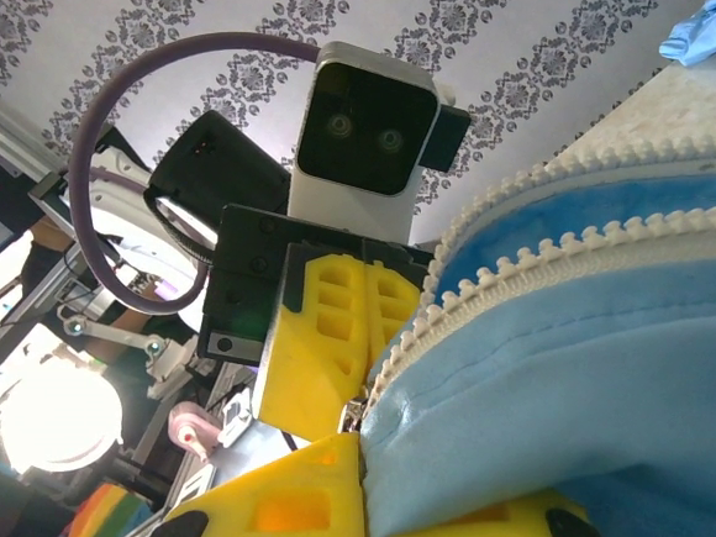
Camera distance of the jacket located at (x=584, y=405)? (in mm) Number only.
61
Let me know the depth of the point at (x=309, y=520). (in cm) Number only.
7.0
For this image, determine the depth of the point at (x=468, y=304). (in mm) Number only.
76
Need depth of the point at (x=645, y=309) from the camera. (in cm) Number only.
6.4
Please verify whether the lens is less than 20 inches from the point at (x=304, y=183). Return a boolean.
True
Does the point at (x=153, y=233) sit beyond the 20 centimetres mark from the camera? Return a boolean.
True
